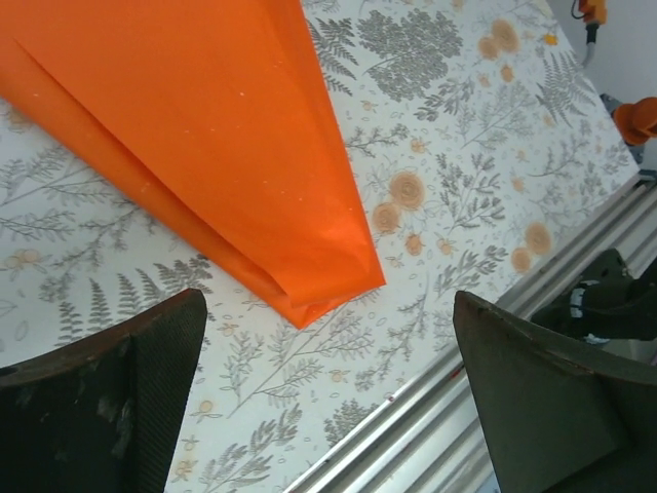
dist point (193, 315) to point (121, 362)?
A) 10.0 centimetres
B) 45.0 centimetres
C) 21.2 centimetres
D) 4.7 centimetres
D
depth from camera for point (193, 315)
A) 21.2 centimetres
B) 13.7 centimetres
B
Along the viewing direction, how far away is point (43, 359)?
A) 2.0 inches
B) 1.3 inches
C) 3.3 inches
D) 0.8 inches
C
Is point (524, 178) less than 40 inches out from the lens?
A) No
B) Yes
B
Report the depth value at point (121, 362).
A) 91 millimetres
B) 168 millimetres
A
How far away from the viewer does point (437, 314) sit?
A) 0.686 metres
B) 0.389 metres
B
